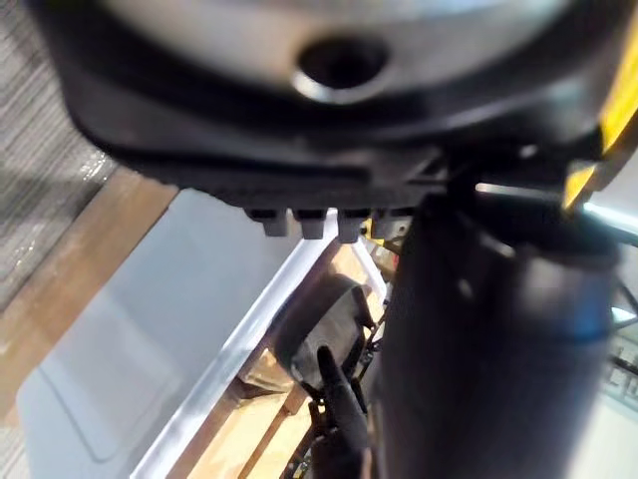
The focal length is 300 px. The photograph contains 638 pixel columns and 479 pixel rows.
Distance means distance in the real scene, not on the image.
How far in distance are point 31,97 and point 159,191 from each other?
0.263 m

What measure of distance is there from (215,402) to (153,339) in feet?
0.406

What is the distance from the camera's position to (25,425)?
1.431ft

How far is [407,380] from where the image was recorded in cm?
6.2

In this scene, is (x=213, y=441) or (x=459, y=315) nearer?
(x=459, y=315)

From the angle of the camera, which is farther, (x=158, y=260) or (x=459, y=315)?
(x=158, y=260)

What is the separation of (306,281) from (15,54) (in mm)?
598

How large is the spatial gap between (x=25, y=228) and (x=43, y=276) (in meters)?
0.102

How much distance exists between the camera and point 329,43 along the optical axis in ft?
0.128

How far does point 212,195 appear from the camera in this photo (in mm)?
66

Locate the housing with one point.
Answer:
(324, 314)

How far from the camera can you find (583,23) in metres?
0.036

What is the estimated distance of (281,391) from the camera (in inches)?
17.52

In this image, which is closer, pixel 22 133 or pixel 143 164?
pixel 143 164

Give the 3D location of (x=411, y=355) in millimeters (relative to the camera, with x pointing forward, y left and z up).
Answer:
(60, -16, -20)

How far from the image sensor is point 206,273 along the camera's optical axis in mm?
383

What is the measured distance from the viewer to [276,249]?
0.350 m

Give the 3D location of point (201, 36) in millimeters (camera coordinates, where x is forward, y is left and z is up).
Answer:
(39, 17, 29)
